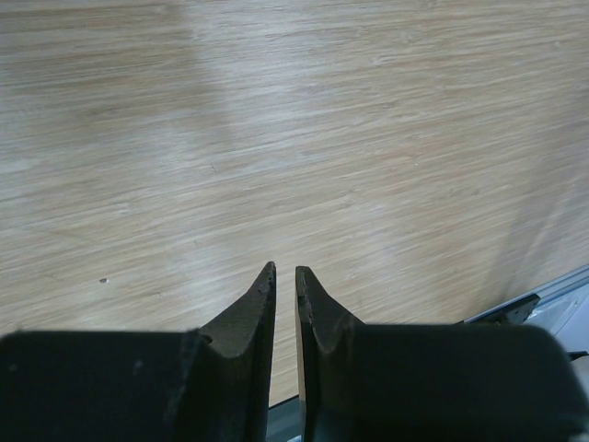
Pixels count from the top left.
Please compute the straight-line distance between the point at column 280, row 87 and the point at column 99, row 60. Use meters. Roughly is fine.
0.09
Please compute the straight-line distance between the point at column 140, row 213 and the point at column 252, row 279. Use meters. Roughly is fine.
0.10
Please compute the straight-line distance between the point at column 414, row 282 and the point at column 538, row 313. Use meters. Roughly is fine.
0.39
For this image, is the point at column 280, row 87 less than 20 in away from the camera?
yep
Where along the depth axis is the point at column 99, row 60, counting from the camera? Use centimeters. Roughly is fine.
15
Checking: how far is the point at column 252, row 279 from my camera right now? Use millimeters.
275
